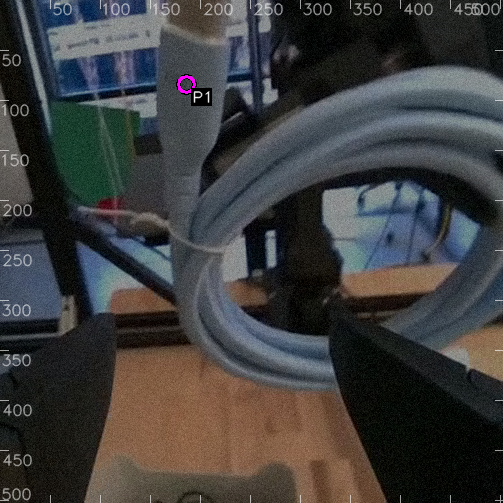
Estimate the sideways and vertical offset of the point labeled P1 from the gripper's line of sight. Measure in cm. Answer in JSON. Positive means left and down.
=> {"left_cm": 1.1, "down_cm": -5.5}
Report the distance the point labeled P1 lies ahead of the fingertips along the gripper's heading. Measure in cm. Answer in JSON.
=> {"result_cm": 2.2}
